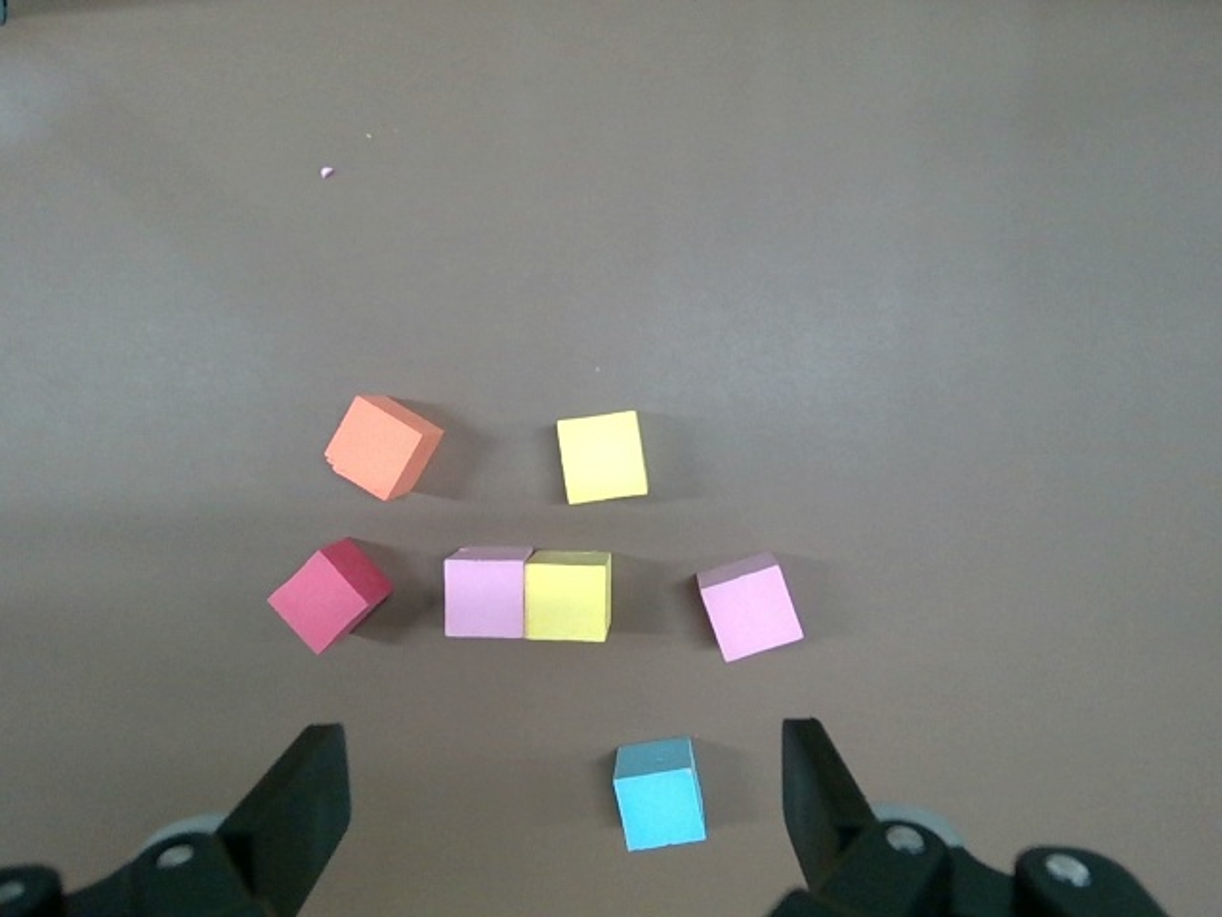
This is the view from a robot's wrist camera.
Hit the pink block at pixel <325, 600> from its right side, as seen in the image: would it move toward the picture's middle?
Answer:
no
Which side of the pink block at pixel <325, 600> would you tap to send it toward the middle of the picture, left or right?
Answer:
left
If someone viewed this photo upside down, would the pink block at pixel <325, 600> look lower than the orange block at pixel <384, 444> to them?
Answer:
no
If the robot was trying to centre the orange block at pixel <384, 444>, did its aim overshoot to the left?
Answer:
no
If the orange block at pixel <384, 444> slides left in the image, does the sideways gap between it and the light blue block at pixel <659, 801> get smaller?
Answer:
no
